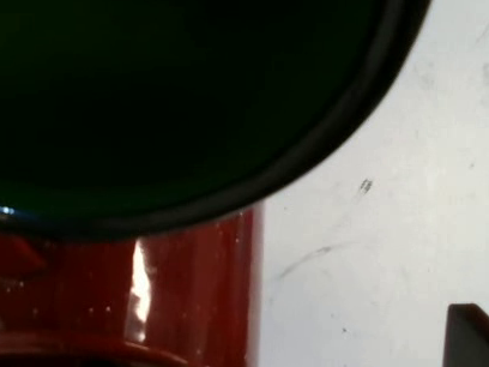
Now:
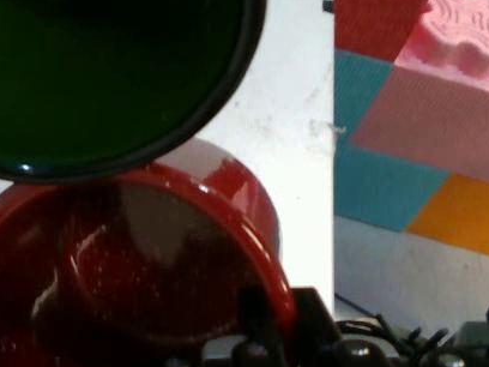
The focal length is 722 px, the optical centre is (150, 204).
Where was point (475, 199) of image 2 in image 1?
out of view
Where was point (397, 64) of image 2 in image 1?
out of view
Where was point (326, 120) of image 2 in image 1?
out of view
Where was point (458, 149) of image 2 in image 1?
out of view
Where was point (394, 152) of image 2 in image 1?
out of view
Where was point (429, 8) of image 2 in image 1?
out of view
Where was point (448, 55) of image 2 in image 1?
out of view
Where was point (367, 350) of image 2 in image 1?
on the gripper
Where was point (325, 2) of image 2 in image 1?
out of view
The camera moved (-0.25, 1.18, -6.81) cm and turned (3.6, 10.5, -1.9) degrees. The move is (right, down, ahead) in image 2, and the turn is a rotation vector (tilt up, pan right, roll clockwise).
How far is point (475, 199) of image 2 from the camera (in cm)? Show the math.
Match in image 1: out of view, so can't triangulate
Estimated depth ≈ 107.9 cm
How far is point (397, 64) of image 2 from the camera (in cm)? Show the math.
Match in image 1: out of view, so can't triangulate
Estimated depth ≈ 92.2 cm
